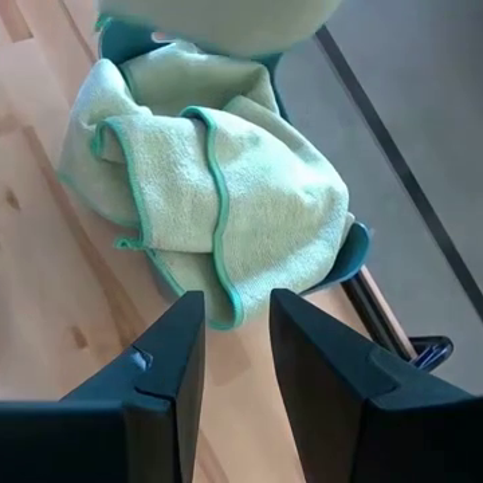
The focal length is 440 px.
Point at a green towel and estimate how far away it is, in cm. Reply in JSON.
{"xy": [188, 163], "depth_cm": 29.1}
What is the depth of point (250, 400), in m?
0.431
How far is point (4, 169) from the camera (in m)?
0.421
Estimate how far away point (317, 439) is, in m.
0.077
